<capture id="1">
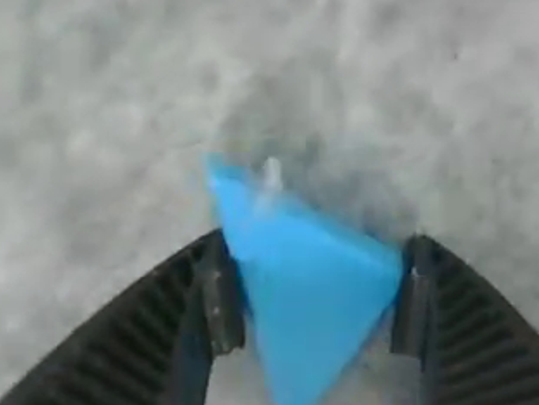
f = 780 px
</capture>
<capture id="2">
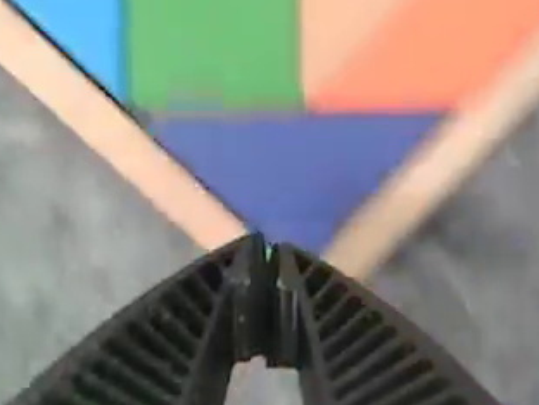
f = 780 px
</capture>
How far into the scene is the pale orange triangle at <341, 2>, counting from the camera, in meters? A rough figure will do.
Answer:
0.16 m.
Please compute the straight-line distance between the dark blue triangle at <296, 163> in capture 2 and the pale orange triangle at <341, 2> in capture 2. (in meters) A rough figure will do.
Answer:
0.03 m.
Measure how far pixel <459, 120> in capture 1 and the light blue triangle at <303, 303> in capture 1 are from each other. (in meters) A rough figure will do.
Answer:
0.03 m.
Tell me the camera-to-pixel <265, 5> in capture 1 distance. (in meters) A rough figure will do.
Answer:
0.10 m.
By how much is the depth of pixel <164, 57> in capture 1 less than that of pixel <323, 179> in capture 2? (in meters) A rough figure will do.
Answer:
0.06 m.
